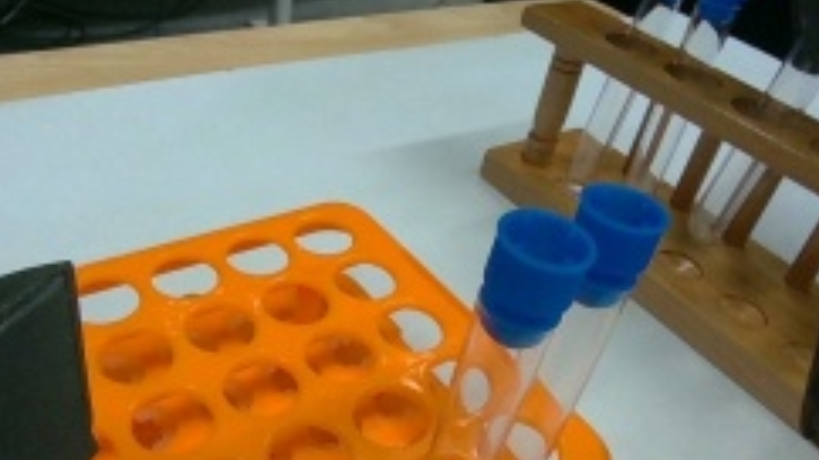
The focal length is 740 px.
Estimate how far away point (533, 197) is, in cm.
33.6
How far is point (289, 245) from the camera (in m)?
0.22
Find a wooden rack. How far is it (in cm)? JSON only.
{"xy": [736, 299], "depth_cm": 28.7}
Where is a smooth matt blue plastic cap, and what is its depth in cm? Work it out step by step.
Position in the image: (543, 251)
Edges: (497, 340), (559, 216)
Apparent size = √((559 − 497)² + (340 − 216)²) = 139 px
True size ≈ 2.3 cm
Depth = focal length × true size / apparent size = 740 × 2.3 / 139 = 12.2 cm
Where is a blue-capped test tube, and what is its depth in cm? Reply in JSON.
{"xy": [617, 109], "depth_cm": 30.8}
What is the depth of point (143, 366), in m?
0.18
